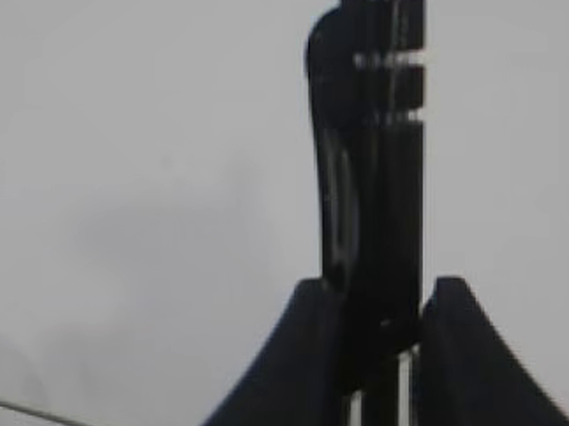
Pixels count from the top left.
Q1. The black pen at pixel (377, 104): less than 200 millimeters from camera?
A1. Yes.

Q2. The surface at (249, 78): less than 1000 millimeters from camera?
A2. Yes.

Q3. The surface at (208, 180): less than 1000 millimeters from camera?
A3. Yes.

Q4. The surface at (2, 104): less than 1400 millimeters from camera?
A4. Yes.

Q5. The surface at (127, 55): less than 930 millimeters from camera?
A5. Yes.

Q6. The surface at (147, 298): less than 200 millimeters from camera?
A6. No.

